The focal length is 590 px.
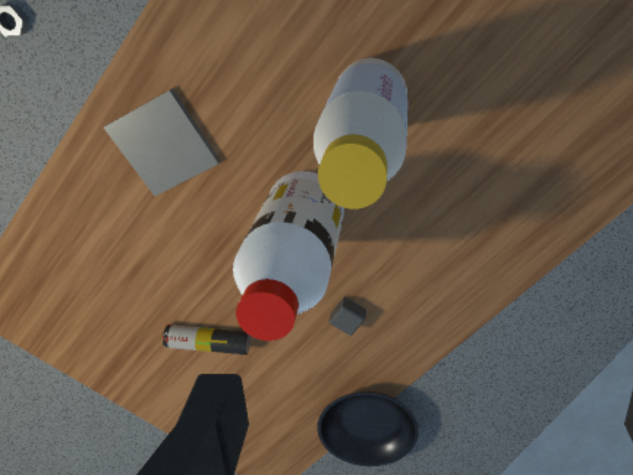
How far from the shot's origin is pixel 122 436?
559 mm

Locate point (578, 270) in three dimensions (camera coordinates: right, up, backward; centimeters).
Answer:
(19.3, -2.4, -41.9)

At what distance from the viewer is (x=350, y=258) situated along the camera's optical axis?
441 millimetres

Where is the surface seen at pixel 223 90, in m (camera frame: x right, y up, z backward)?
(-0.058, 0.093, -0.398)

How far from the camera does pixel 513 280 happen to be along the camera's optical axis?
0.43 m

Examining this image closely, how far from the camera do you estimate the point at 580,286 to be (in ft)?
1.39

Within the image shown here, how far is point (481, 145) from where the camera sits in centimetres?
38.8

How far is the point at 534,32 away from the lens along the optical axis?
35.2cm

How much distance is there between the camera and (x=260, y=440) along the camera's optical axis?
0.54m

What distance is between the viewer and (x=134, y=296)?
483mm
